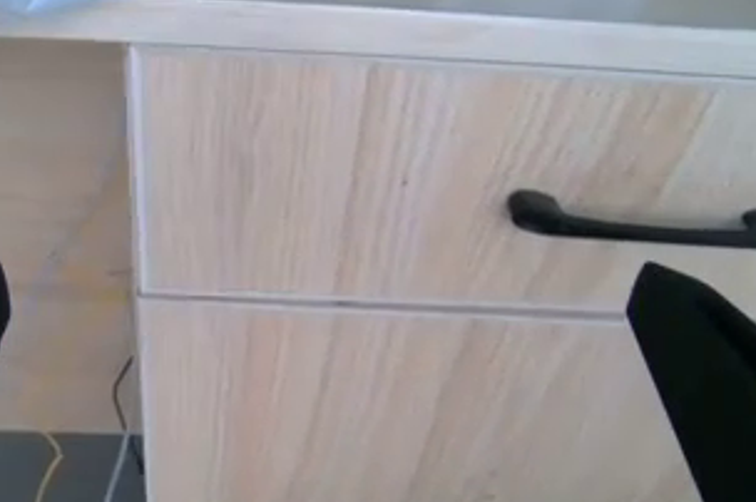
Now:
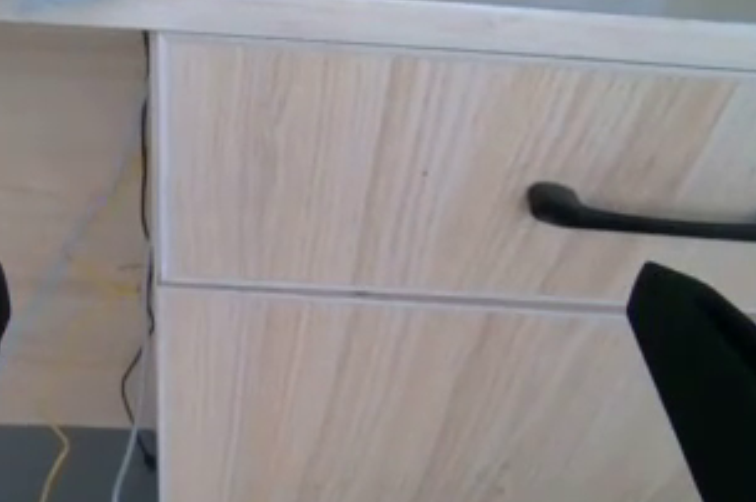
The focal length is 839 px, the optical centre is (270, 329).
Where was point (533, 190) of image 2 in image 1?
[513, 198]
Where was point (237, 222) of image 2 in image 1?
[216, 233]
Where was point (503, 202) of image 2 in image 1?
[483, 210]
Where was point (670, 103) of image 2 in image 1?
[649, 109]
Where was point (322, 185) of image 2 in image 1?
[300, 195]
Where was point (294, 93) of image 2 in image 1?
[269, 103]
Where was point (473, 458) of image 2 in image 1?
[461, 465]
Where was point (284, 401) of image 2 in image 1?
[269, 410]
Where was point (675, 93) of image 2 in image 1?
[653, 99]
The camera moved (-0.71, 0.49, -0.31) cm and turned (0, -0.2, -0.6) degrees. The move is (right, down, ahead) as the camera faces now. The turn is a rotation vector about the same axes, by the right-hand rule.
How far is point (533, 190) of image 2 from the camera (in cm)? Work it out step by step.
In image 1: (513, 198)
Lens distortion: small
With the camera's turn undone = (513, 198) rotated by (0, 0.2, 0.6) degrees = (518, 200)
Shift in x = 518 - 533 = -15 px
Pixels from centre = 518 - 270 = 248 px
Depth = (focal length * move right - pixels from centre * move ahead) / shift = (839 * (-0.71) - 248 * (-0.31)) / (-15) = (-595.69 - (-76.88)) / (-15) = -518.81 / (-15) = 34.6 cm
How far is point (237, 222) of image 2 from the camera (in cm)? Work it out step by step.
In image 1: (216, 233)
Lens distortion: small
With the camera's turn undone = (216, 233) rotated by (0, 0.2, 0.6) degrees = (220, 232)
Shift in x = 220 - 237 = -17 px
Pixels from centre = 220 - 270 = -50 px
Depth = (focal length * move right - pixels from centre * move ahead) / shift = (839 * (-0.71) - (-50) * (-0.31)) / (-17) = (-595.69 - 15.5) / (-17) = -611.19 / (-17) = 36.0 cm
